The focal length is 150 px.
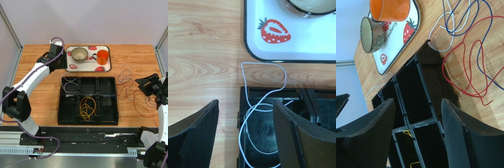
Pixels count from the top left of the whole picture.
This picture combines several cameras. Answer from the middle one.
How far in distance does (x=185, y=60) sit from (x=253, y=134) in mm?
204

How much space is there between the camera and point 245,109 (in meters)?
0.241

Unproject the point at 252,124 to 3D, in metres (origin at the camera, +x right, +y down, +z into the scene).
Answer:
(0.002, 0.083, 0.311)

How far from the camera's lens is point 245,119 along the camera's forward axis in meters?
0.237

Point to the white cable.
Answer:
(253, 108)

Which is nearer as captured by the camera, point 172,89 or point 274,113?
point 274,113

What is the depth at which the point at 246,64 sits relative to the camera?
30.4cm

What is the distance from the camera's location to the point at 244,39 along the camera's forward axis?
28.2 cm

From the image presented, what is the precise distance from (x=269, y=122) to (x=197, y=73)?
175mm

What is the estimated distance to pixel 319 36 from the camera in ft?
1.014

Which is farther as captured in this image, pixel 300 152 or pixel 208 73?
pixel 208 73

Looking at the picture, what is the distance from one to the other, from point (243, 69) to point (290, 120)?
0.724 feet

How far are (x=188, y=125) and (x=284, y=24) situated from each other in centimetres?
27.6

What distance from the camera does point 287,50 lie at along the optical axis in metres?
0.305

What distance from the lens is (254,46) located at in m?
0.295

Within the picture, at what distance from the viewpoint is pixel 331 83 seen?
1.058ft

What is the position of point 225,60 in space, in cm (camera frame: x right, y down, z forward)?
(-5.2, -4.6, 30.0)

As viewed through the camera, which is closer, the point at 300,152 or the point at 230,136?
the point at 300,152
